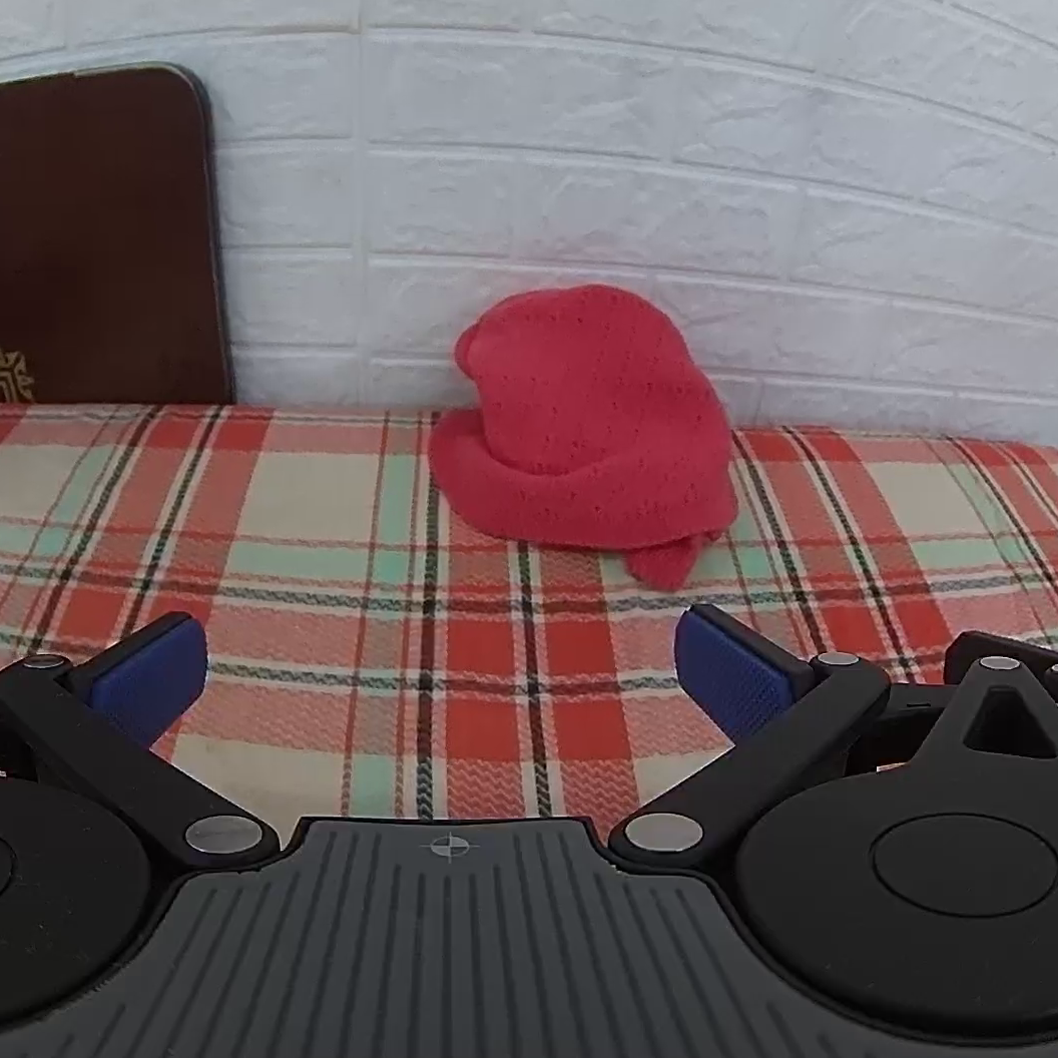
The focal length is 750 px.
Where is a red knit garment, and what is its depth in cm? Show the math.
Position in the image: (594, 438)
Edge pixels: (475, 386), (727, 467)
Apparent span = sqrt((727 - 475)^2 + (467 - 386)^2) = 265 px
Real span ≈ 14.8 cm
Depth = focal length * real span / apparent span = 750 * 14.8 / 265 = 41.9 cm
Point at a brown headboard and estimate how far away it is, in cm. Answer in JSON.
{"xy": [26, 238], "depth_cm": 46.4}
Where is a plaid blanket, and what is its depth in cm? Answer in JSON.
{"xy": [400, 664], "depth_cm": 34.6}
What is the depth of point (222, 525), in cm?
41.8
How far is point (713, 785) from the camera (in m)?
0.07
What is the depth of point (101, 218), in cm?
45.7
